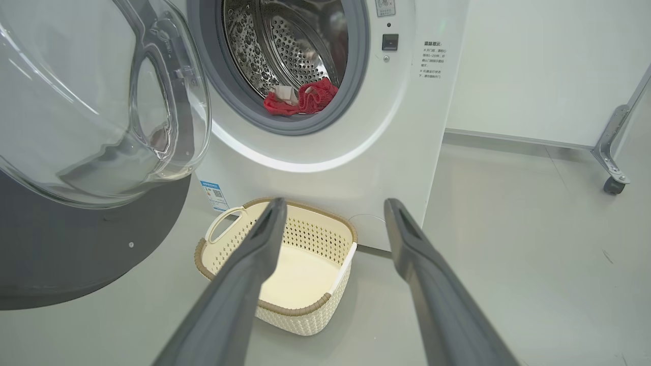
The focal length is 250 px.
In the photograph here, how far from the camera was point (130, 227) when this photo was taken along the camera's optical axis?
311mm

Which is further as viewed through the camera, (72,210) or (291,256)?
(291,256)

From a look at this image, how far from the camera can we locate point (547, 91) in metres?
0.769

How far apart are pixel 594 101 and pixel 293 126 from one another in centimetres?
96.6

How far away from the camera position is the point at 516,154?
95.7 cm

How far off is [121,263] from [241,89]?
1.330 feet

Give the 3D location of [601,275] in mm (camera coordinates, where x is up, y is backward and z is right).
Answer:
(-167, -524, 625)

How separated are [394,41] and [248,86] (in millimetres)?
336

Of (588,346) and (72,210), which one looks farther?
(588,346)

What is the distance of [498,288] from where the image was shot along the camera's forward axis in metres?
0.527

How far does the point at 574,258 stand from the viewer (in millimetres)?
568

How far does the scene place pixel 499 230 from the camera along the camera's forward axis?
65.8 centimetres

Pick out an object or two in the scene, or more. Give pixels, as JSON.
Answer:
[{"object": "basket", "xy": [285, 305]}]

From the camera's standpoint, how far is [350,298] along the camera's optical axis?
536 mm

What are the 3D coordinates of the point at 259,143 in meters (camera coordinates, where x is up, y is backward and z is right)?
(0.125, -0.535, -0.138)

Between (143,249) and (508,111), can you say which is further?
(508,111)

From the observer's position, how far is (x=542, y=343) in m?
0.433

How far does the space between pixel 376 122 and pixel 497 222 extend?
51.2cm
